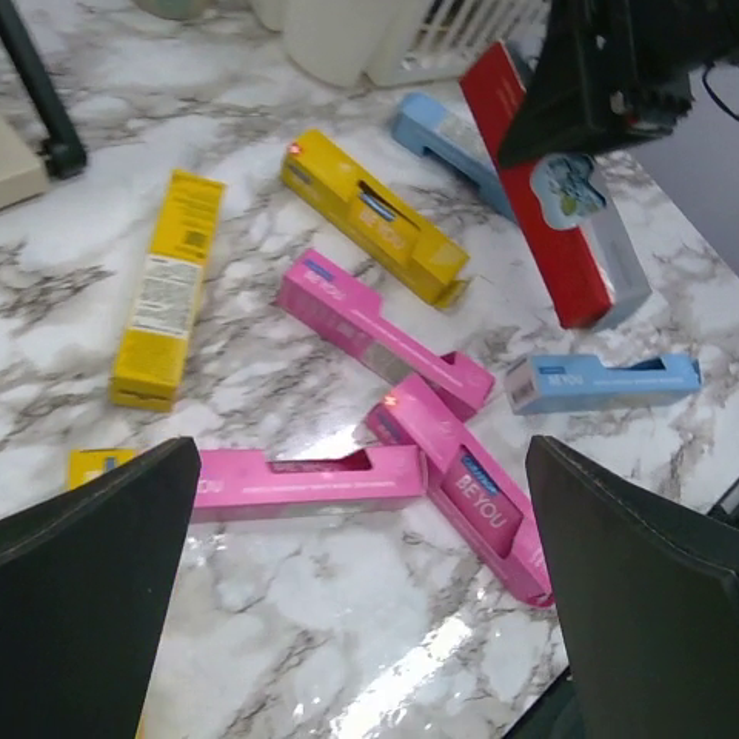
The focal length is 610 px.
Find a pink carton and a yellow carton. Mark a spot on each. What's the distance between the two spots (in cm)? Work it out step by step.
Pink carton: pixel (322, 296), depth ~ 40.0 cm
Yellow carton: pixel (397, 237), depth ~ 46.2 cm
Gap in the image plane ~ 7.4 cm
Depth gap = 46.2 - 40.0 = 6.2 cm
Total distance = sqrt(gap in the image plane**2 + depth gap**2) = sqrt(7.4**2 + 6.2**2) = 9.7 cm
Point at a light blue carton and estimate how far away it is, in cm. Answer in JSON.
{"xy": [544, 384], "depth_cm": 43.0}
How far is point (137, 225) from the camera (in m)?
0.419
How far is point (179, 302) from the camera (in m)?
0.366
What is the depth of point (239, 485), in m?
0.328
